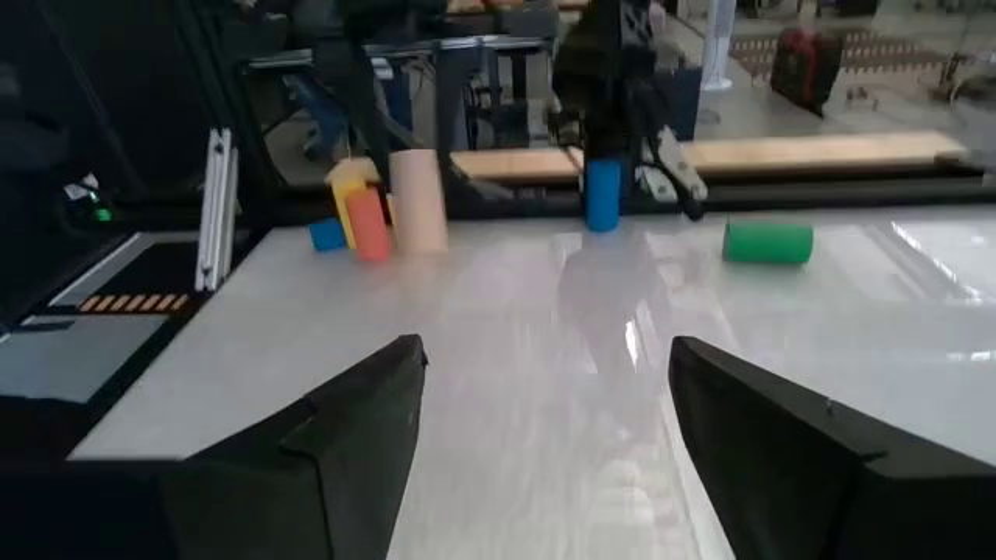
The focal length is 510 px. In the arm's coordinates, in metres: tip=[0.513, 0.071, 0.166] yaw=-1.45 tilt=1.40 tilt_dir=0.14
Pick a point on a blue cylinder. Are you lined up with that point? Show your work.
Blue cylinder: at (603, 173)
Going straight down, the gripper lands: below the image
Offset right in the image ≈ 0.078 m
Offset up in the image ≈ 0.352 m
Image right, in the arm's axes = (cos(yaw), sin(yaw)) = (cos(-1.45), sin(-1.45)) = (0.121, -0.993)
Image up, in the arm's axes = (-sin(yaw), cos(yaw)) = (0.993, 0.121)
Move = offset right · image right + offset up · image up = 0.078 · (0.121, -0.993) + 0.352 · (0.993, 0.121) = (0.359, -0.035) m
Goal = tip + move = (0.513, 0.071) + (0.359, -0.035) = (0.872, 0.036) m
Length of the move = √(0.359² + (-0.035)²) = 0.361 m
Lined up (within 0.02 m)? 0.361 ≥ 0.02, so no
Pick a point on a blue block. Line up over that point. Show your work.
Blue block: at (327, 231)
Going straight down, the gripper lands: below the image
Offset right in the image ≈ -0.180 m
Offset up in the image ≈ 0.344 m
Image right, in the arm's axes = (cos(yaw), sin(yaw)) = (cos(-1.45), sin(-1.45)) = (0.121, -0.993)
Image up, in the arm's axes = (-sin(yaw), cos(yaw)) = (0.993, 0.121)
Move = offset right · image right + offset up · image up = -0.180 · (0.121, -0.993) + 0.344 · (0.993, 0.121) = (0.320, 0.220) m
Goal = tip + move = (0.513, 0.071) + (0.320, 0.220) = (0.833, 0.291) m
Length of the move = √(0.320² + 0.220²) = 0.388 m
Lined up before the move (within 0.02 m)? 0.388 ≥ 0.02, so no
